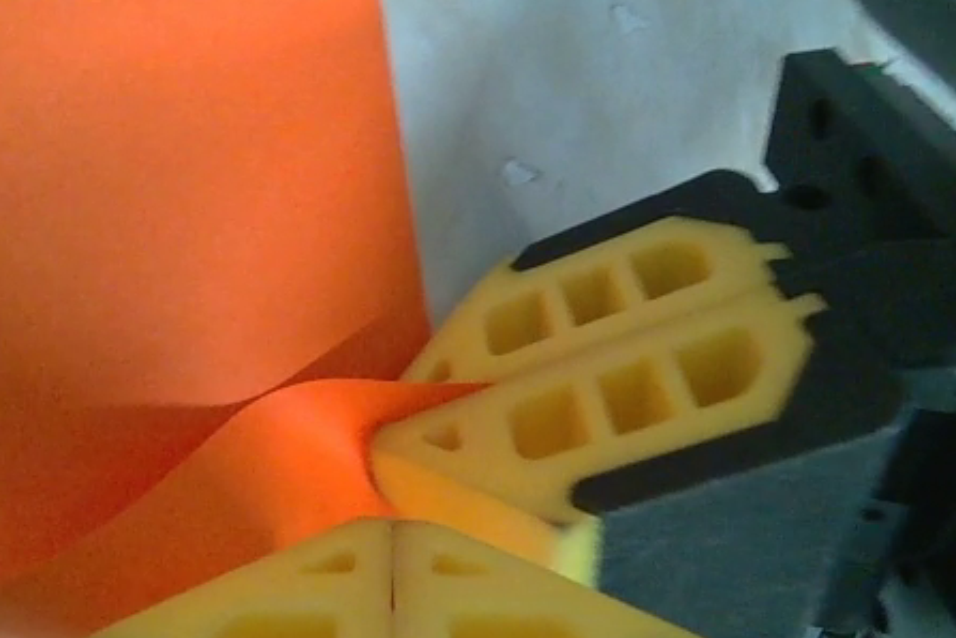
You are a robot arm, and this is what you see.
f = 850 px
Question: Describe the move, relative to the hand, that would put the fingertips at the partly orange-red paper sheet seen at (60, 185). Report lengths in millimetres. Roughly is fine. Format: JSON Use signs: + is right and down and forward.
Answer: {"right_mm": -38, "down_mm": -37, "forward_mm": 21}

